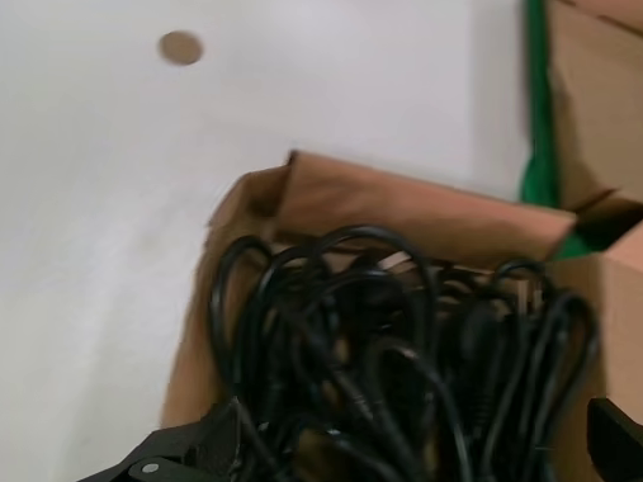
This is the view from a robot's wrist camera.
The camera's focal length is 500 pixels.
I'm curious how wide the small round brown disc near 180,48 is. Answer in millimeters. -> The small round brown disc near 180,48: about 28 mm.
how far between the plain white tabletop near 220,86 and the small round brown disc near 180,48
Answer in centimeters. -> Close to 3.6 cm.
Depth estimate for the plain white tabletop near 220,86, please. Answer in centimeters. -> Around 31.8 cm.
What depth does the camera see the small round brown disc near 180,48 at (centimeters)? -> It's 31.9 cm away.
